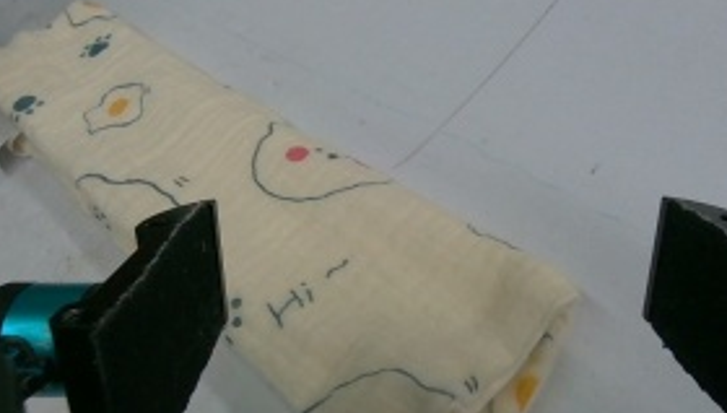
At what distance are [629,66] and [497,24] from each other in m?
0.056

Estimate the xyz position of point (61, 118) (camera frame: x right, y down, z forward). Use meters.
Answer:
(-0.127, -0.037, 0.240)

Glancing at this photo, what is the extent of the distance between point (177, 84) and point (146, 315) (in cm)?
17.8

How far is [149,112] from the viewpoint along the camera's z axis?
227 millimetres

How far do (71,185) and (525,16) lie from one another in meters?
0.191

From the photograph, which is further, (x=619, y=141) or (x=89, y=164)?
(x=89, y=164)

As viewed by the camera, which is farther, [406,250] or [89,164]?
[89,164]

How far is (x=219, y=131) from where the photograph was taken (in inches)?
8.21

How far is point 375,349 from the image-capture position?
136 mm

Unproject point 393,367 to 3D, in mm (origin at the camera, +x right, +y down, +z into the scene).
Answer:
(7, 37, 129)

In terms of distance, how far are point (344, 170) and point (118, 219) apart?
0.080 m

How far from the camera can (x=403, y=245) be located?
159 mm

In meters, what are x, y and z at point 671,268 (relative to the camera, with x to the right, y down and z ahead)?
(0.051, 0.010, 0.093)

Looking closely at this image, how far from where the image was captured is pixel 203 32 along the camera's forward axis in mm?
288

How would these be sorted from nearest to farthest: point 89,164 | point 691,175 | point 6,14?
point 691,175
point 89,164
point 6,14

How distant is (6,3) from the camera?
0.380 metres

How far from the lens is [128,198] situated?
0.196m

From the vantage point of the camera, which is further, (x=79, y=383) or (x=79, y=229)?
(x=79, y=229)

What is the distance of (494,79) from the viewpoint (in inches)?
8.28

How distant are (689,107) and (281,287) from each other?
0.460ft

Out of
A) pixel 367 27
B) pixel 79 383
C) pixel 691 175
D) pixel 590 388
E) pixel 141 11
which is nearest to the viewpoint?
pixel 79 383

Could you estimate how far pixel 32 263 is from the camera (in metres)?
0.231

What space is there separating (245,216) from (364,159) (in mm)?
51
